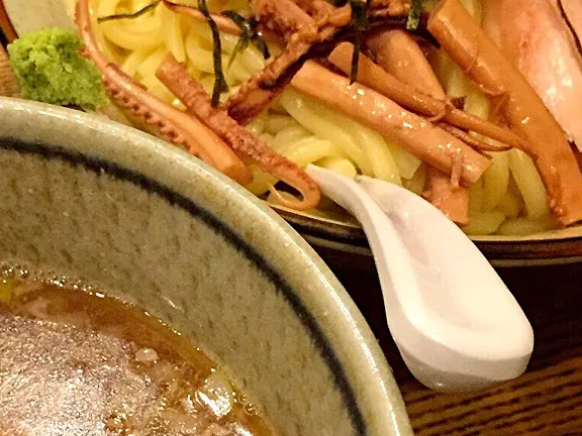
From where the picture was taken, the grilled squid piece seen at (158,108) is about 424 mm away.
